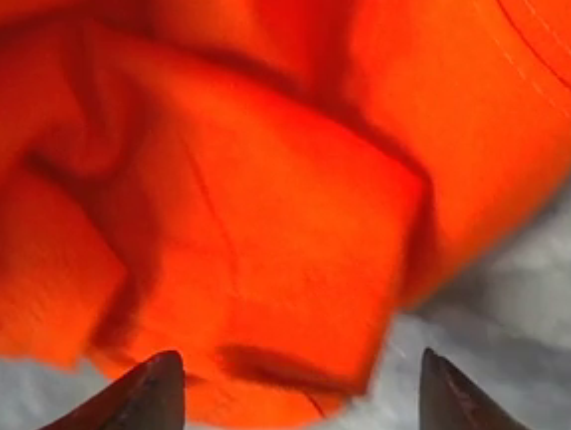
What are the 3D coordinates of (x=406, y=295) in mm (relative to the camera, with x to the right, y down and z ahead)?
(25, 16, 157)

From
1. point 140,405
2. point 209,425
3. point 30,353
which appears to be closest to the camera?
point 140,405

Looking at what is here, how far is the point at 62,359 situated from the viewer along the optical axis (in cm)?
17.1

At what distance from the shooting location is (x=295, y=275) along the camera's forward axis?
15.5 centimetres

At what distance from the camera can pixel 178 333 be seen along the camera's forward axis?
0.17 metres

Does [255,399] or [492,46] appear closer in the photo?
[492,46]

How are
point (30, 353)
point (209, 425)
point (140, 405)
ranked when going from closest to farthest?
point (140, 405) → point (30, 353) → point (209, 425)

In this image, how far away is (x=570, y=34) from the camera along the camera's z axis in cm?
11.9

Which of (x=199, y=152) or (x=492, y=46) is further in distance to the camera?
(x=199, y=152)

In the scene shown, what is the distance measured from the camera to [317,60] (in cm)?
15.6

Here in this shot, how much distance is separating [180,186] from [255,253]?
0.02 meters

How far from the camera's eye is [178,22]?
6.12 inches

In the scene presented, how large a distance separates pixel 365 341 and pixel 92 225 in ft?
0.21

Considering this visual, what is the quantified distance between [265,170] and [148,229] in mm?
34

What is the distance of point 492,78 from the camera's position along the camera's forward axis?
0.424 ft

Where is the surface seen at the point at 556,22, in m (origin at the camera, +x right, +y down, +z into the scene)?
(0.041, -0.029, 0.120)

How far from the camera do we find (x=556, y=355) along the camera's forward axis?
0.489ft

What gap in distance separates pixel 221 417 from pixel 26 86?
0.295 feet

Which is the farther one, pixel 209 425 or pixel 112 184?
pixel 209 425

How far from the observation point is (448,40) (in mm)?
133

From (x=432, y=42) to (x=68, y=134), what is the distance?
0.250ft

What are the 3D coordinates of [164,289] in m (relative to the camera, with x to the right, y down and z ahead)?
(-0.026, 0.016, 0.172)
